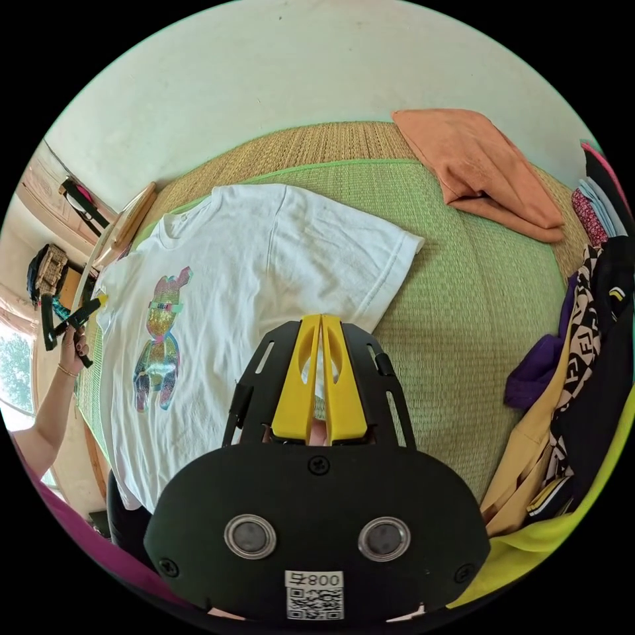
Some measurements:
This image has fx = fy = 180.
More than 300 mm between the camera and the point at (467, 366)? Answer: no
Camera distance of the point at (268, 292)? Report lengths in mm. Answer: 204
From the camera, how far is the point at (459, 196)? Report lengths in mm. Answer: 157
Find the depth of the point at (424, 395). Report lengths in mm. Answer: 143
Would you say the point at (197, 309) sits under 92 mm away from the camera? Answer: no
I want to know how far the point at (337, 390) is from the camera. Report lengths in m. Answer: 0.072
